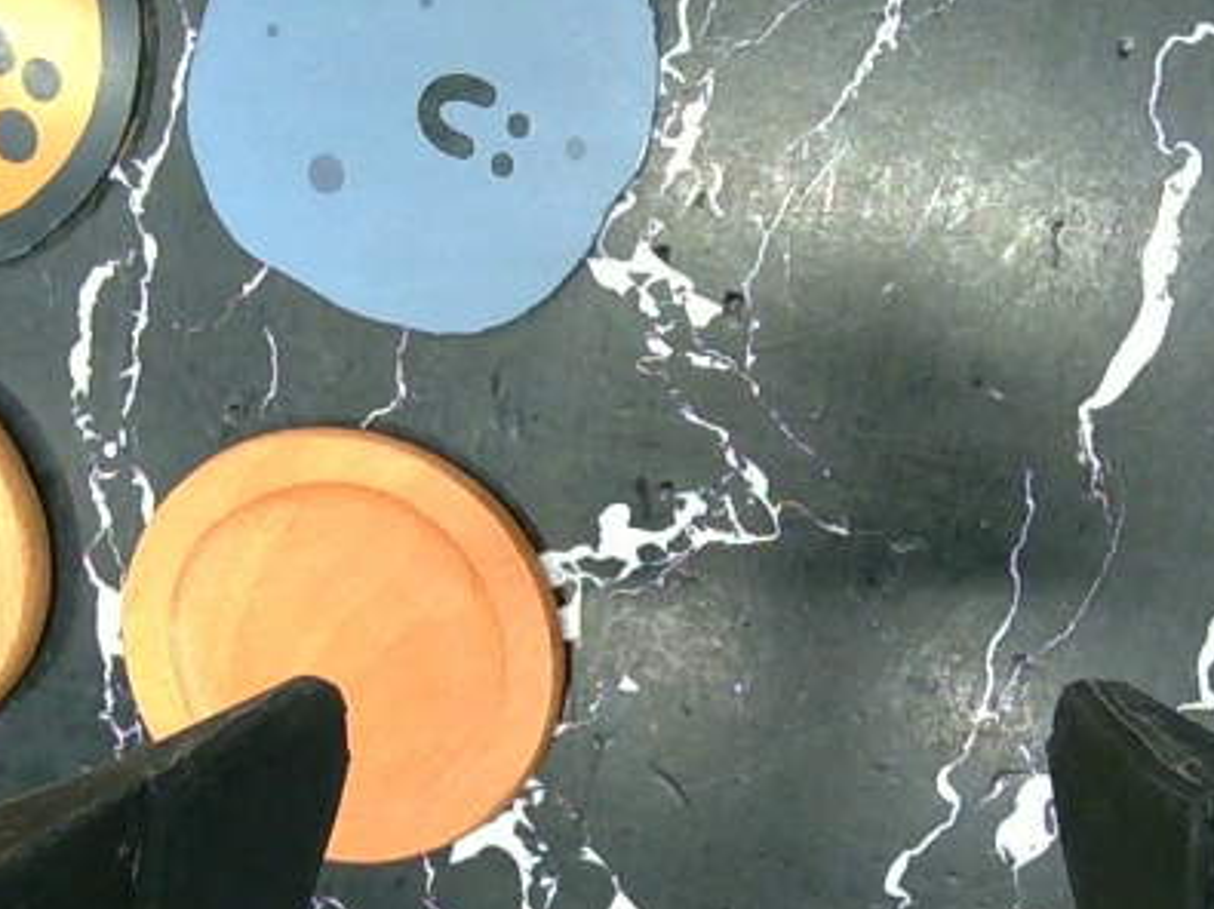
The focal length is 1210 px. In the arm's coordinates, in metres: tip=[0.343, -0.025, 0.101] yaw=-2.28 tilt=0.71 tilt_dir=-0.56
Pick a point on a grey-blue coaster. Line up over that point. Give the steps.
Grey-blue coaster: pixel (422, 93)
Spot straight below the gripper: (762, 571)
Error right in the picture ≈ -0.063 m
Error up in the picture ≈ 0.088 m
Picture right, in the arm's axes = (cos(yaw), sin(yaw)) = (cos(-2.28), sin(-2.28)) = (-0.651, -0.759)
Picture up, in the arm's axes = (-sin(yaw), cos(yaw)) = (0.759, -0.651)
Move = error right × picture right + error up × picture up = -0.063 × (-0.651, -0.759) + 0.088 × (0.759, -0.651) = (0.108, -0.009) m
Goal = tip + move = (0.343, -0.025) + (0.108, -0.009) = (0.451, -0.034) m
Distance to move = √(0.108² + (-0.009)²) = 0.108 m
Lined up already (within 0.02 m)? 0.108 ≥ 0.02, so no
